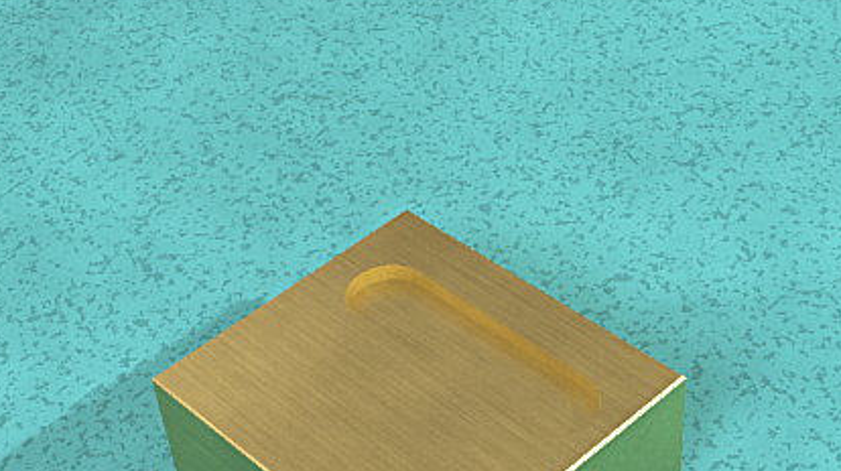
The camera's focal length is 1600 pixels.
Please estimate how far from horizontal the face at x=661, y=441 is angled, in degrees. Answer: 90
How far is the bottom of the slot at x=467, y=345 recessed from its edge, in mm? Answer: 5
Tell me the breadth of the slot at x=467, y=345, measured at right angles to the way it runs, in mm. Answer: 21
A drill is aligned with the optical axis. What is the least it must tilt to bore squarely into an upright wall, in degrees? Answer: 40
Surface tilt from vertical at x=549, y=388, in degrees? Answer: 90
